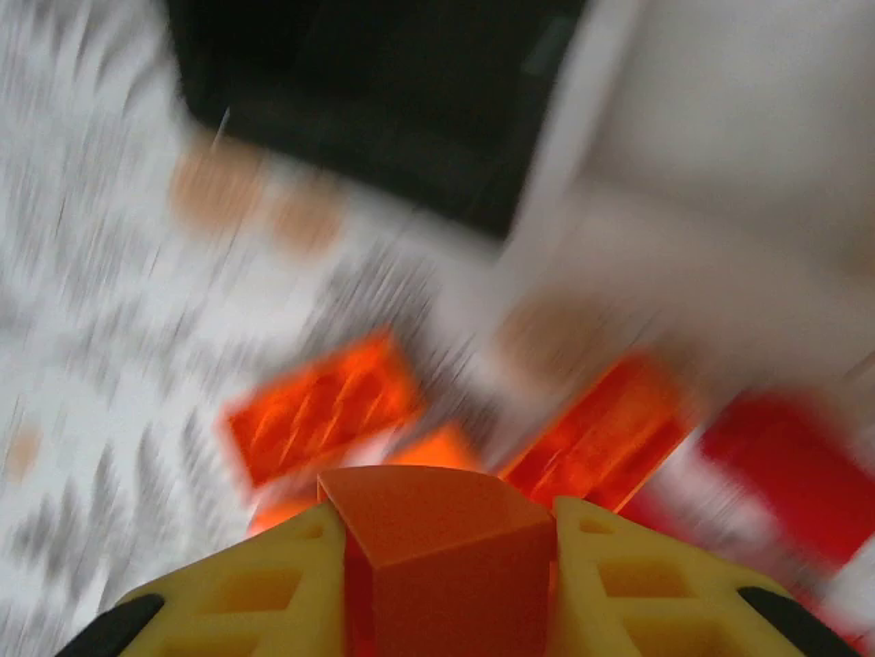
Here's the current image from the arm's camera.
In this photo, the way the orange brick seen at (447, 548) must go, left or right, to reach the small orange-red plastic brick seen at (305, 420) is left.
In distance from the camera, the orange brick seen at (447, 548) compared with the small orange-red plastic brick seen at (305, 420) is closer.
